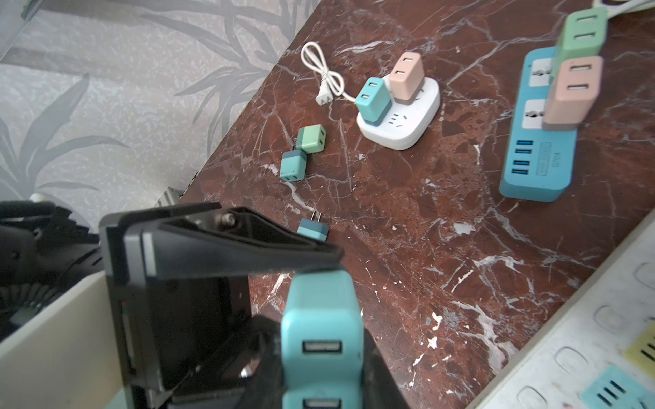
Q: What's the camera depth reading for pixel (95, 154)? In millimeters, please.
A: 533mm or so.
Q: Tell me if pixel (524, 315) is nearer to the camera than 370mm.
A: Yep.
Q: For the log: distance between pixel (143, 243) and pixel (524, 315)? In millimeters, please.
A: Roughly 311mm in a straight line.
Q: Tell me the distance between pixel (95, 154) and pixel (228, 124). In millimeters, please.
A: My estimate is 310mm.
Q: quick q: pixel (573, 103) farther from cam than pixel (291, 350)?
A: Yep.
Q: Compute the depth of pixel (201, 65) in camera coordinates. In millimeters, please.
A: It's about 567mm away.
